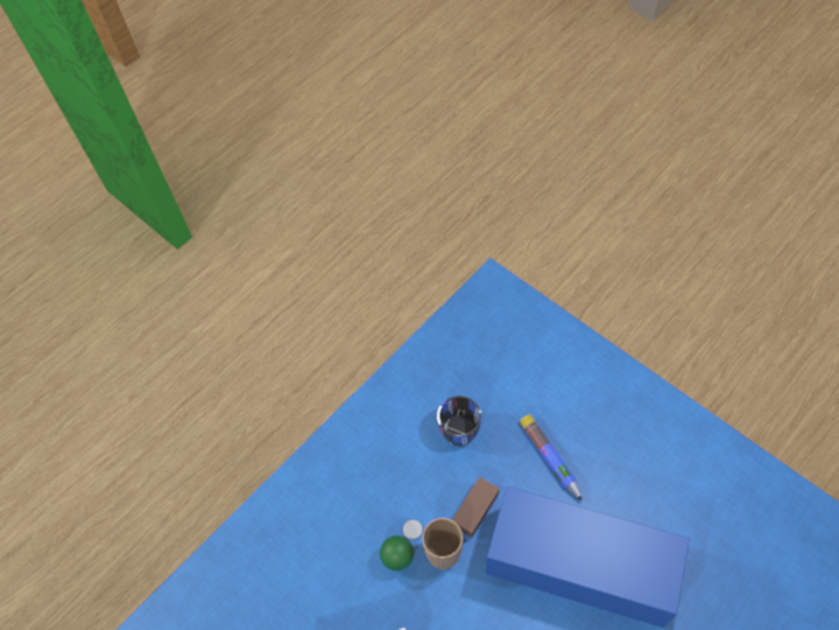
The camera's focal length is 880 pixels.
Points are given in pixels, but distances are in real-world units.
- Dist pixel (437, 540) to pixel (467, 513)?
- 48 millimeters
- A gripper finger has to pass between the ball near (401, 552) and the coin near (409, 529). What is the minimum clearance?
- 11 millimeters
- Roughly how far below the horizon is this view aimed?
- 60 degrees
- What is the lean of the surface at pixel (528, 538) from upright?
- 90 degrees
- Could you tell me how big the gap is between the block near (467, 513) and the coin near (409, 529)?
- 35 millimeters
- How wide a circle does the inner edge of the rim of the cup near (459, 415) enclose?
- 49 millimeters
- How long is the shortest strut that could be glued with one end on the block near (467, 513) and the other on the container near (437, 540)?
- 10 millimeters
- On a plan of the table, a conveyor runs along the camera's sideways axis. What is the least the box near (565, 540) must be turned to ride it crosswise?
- 68 degrees
